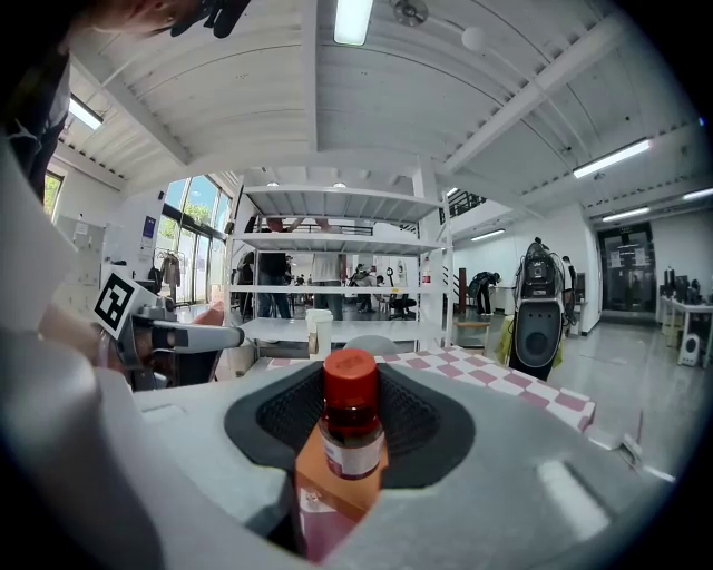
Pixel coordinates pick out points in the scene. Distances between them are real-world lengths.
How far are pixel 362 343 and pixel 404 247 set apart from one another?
1147mm

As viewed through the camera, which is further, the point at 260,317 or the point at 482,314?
the point at 482,314

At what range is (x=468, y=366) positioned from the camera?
0.483m

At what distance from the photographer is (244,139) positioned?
1.567 m

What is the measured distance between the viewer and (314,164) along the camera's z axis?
75.38 inches

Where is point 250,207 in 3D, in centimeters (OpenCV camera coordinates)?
(-487.1, -349.7, 685.7)

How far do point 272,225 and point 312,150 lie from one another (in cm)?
107.7

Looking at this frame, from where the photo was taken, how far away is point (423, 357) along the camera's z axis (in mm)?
592

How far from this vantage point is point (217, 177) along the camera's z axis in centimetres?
443.7

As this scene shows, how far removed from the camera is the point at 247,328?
4.258 ft

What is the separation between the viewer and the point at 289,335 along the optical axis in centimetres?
125.6

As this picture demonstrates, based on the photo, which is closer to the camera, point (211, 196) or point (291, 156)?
point (291, 156)

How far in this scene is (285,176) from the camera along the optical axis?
6.358 meters

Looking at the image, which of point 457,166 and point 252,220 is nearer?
point 252,220

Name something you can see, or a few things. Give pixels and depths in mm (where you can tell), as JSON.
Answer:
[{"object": "small bottle", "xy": [351, 434], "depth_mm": 84}, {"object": "box", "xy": [324, 495]}]

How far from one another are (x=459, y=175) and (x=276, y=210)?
8.730 feet

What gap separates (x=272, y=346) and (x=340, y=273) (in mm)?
1233

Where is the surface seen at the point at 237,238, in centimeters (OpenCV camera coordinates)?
(-93.8, -34.8, 119.2)
